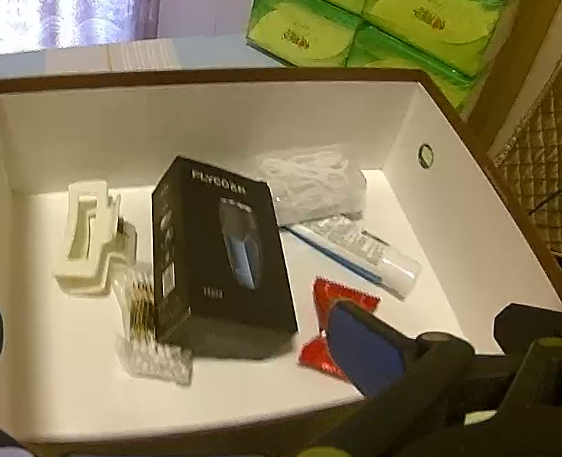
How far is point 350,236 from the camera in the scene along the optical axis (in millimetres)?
432

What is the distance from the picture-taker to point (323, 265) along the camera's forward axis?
432 mm

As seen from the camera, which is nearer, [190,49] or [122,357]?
[122,357]

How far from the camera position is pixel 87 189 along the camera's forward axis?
1.269ft

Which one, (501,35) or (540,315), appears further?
(501,35)

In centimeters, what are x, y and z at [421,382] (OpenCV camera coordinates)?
(2.5, 2.6, 8.7)

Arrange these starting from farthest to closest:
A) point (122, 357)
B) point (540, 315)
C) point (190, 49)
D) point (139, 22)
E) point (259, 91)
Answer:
point (139, 22), point (190, 49), point (259, 91), point (122, 357), point (540, 315)

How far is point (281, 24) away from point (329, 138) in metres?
0.19

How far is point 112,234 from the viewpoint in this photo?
1.196ft

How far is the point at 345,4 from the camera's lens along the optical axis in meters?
0.53

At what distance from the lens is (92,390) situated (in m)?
0.32

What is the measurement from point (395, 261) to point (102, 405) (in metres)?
0.24

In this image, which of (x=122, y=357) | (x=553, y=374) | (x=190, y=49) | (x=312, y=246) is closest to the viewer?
(x=553, y=374)

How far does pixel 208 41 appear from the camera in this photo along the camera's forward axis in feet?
2.00

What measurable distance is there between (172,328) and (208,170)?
4.88 inches

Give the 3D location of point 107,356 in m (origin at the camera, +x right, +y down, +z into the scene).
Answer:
(-0.112, 0.087, 0.339)

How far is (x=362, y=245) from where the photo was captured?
1.391 ft

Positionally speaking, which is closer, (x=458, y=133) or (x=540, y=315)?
(x=540, y=315)

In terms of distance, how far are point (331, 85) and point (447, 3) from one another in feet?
0.56

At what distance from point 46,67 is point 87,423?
0.39 metres

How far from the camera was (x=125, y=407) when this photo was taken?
32.1cm

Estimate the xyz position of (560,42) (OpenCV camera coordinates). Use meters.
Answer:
(0.552, -0.328, 0.891)

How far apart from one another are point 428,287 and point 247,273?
0.582 ft
